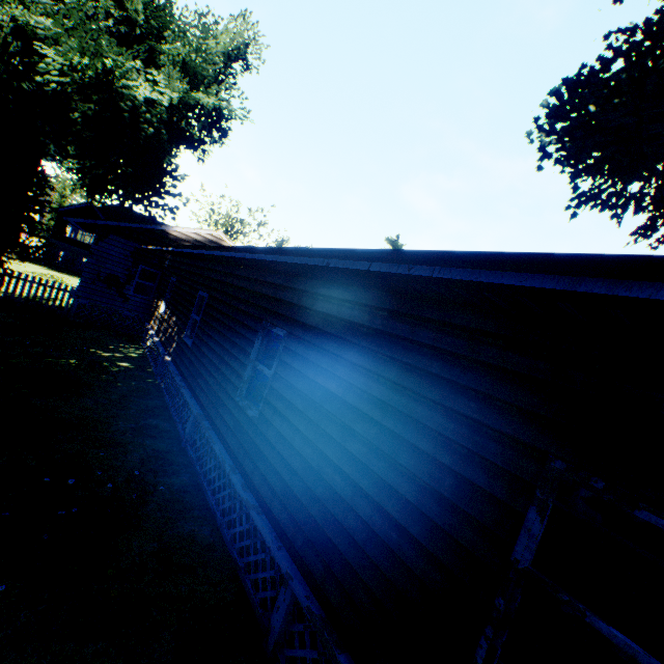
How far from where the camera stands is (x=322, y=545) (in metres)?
3.69

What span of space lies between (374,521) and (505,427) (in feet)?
5.28

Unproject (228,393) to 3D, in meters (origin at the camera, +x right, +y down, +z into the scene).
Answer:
(-2.07, 1.24, 6.66)

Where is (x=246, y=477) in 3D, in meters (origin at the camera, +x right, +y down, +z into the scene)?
(-1.37, 2.33, 5.30)

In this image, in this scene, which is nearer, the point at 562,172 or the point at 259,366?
the point at 259,366

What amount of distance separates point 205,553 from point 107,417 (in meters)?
4.78

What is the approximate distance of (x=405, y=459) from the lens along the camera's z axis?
3166mm

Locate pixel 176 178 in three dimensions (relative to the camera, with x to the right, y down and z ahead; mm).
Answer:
(-13636, -13454, 29188)

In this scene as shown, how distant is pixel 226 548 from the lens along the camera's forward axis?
5.30 m

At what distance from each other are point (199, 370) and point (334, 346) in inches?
206

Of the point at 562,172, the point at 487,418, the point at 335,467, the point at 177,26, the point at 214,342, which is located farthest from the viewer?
the point at 177,26

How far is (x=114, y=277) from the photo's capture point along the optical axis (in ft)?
53.8

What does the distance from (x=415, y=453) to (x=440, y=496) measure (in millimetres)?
408

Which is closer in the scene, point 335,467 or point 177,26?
point 335,467

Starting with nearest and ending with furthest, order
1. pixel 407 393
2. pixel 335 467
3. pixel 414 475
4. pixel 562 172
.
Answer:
pixel 414 475
pixel 407 393
pixel 335 467
pixel 562 172

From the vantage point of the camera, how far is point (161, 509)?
562 centimetres

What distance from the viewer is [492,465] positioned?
2561 mm

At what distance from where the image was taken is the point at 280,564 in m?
3.97

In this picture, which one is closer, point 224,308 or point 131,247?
point 224,308

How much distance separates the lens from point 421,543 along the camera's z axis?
2.83m

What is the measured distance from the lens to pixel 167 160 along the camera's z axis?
2738cm

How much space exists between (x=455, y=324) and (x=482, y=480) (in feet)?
4.41

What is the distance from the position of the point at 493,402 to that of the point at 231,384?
17.1 feet
